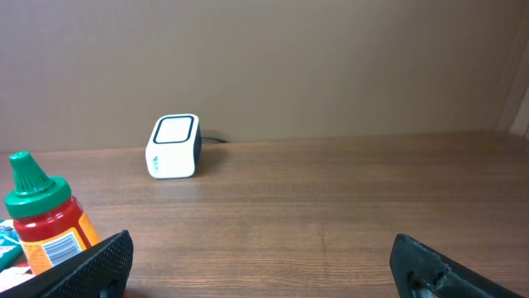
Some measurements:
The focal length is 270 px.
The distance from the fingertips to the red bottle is 7.8 inches.
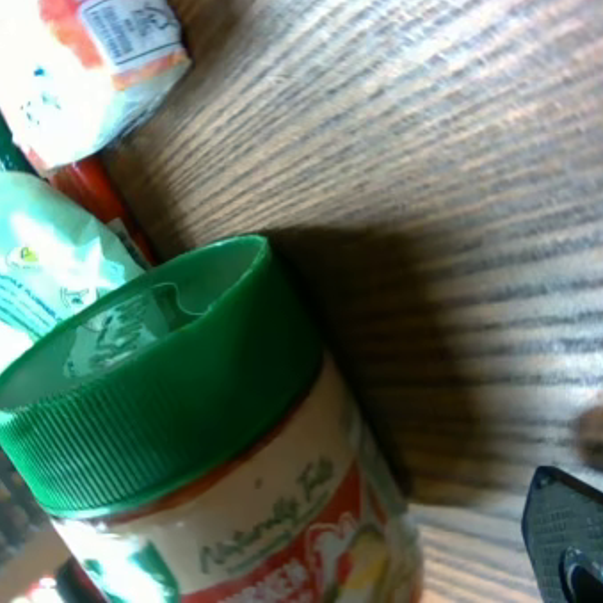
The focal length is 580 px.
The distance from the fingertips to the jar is 0.7 inches.
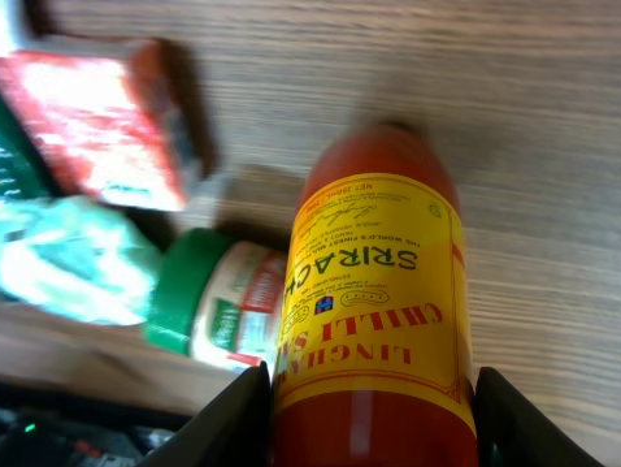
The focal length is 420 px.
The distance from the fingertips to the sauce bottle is 0.7 inches.
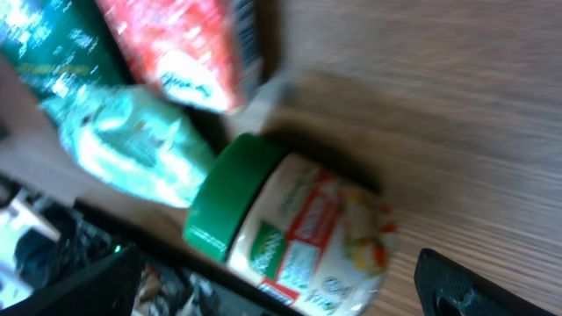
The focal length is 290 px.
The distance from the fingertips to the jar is 0.8 inches.
